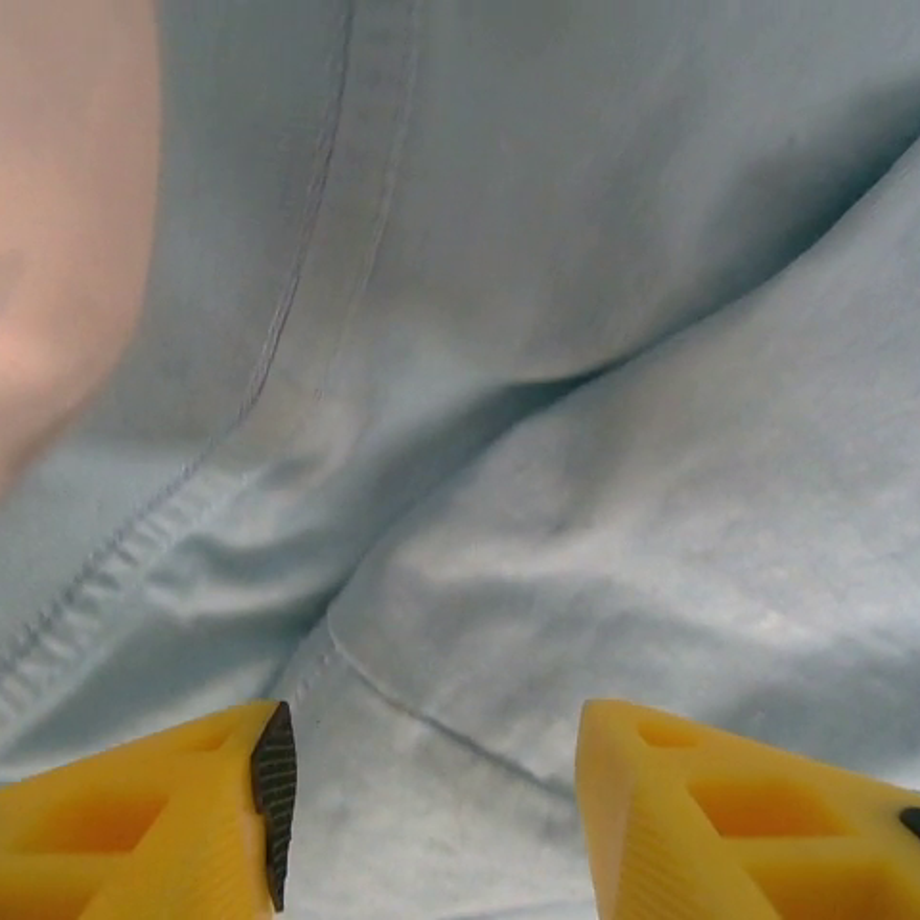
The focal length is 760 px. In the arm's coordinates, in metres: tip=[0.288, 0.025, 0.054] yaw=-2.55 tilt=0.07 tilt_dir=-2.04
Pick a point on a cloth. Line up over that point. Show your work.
Cloth: pixel (579, 359)
Where the gripper would land: (418, 574)
Gap right in the picture ≈ 0.025 m
Gap up in the picture ≈ 0.037 m
Picture right, in the arm's axes = (cos(yaw), sin(yaw)) = (cos(-2.55), sin(-2.55)) = (-0.830, -0.558)
Picture up, in the arm's axes = (-sin(yaw), cos(yaw)) = (0.558, -0.830)
Move = gap right · picture right + gap up · picture up = 0.025 · (-0.830, -0.558) + 0.037 · (0.558, -0.830) = (0.000, -0.045) m
Goal = tip + move = (0.288, 0.025) + (0.000, -0.045) = (0.288, -0.020) m
Distance to move = √(0.000² + (-0.045)²) = 0.045 m
Lined up before moving (within 0.02 m)? 0.045 ≥ 0.02, so no
